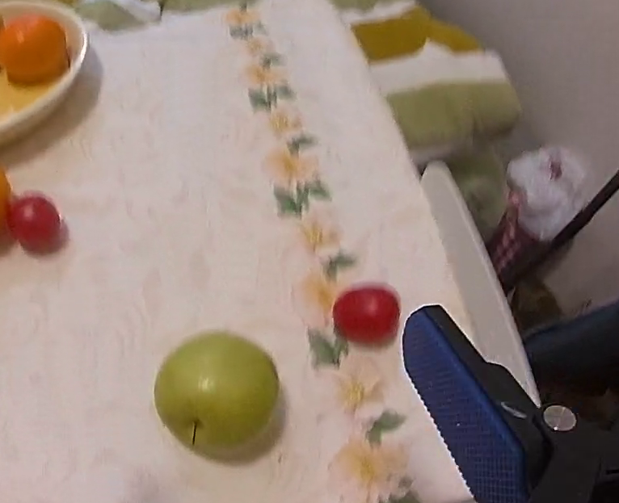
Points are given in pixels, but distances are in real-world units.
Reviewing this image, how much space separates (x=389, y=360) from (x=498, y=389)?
0.176 meters

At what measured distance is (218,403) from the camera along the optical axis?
191 mm

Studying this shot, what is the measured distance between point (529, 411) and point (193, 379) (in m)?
0.145

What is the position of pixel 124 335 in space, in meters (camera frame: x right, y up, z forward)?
(-0.095, -0.046, 0.245)

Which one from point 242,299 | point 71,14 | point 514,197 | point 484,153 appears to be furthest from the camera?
point 514,197

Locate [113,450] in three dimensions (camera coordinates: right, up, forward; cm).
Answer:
(-8.7, -9.8, 21.0)

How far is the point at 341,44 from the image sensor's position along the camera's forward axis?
40.2cm

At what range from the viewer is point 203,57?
38.5 cm

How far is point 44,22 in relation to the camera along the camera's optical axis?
0.313m

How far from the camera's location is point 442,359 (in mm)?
99

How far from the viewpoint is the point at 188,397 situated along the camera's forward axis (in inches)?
7.55

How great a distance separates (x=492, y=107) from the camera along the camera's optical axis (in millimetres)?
587

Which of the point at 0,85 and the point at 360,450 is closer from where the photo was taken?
the point at 360,450

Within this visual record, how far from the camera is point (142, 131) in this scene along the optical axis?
12.88 inches

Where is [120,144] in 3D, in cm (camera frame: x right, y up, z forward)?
(-12.9, 7.2, 31.8)

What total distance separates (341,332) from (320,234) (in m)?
0.065

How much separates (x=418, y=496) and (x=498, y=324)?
93 millimetres

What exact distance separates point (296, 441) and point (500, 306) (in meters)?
0.120

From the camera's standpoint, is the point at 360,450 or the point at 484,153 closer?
the point at 360,450

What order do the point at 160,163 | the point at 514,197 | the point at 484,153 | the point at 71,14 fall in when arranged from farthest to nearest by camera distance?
the point at 514,197
the point at 484,153
the point at 71,14
the point at 160,163

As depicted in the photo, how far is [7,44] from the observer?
0.992 ft

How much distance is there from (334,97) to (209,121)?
0.099m

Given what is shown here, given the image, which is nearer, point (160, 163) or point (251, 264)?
point (251, 264)
